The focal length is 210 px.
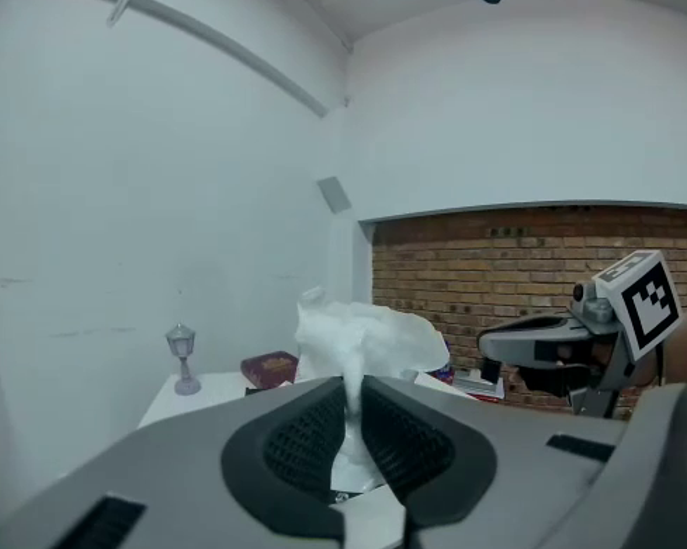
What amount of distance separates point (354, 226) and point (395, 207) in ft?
0.951

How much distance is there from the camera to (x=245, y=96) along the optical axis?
844mm

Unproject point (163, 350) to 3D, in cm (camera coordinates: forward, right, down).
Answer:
(64.1, -67.5, 28.1)

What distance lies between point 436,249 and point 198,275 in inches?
49.74

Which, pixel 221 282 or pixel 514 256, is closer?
pixel 221 282

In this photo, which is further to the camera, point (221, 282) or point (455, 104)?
point (455, 104)

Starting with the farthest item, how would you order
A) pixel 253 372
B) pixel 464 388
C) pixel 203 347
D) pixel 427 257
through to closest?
pixel 427 257 → pixel 464 388 → pixel 203 347 → pixel 253 372

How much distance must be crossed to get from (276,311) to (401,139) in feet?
4.183

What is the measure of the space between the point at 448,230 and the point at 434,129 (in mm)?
629

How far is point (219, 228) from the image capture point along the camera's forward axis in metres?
0.830

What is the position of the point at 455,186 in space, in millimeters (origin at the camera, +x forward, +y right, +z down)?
(1030, 611, -488)

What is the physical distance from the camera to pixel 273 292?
1.059 meters

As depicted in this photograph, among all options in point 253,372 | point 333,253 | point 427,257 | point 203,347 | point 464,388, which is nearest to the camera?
point 253,372

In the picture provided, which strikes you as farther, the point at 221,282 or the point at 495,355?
the point at 221,282

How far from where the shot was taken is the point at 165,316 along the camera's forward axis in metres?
0.655

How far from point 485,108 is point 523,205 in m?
0.614

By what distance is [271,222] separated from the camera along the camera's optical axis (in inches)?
41.10

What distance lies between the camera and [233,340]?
88.0 centimetres

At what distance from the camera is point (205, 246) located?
785 millimetres

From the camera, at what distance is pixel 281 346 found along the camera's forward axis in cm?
109.5

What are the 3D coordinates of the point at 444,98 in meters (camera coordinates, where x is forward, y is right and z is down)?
(1.026, 0.619, -1.102)

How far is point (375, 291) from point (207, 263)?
1067mm

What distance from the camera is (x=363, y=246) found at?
4.732 feet
